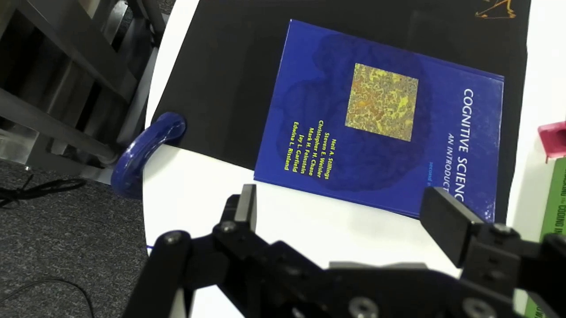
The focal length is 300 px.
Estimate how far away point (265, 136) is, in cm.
30.7
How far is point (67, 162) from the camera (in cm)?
84.3
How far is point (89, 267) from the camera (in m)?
0.96
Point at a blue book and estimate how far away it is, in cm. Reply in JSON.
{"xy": [384, 123], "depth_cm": 32.4}
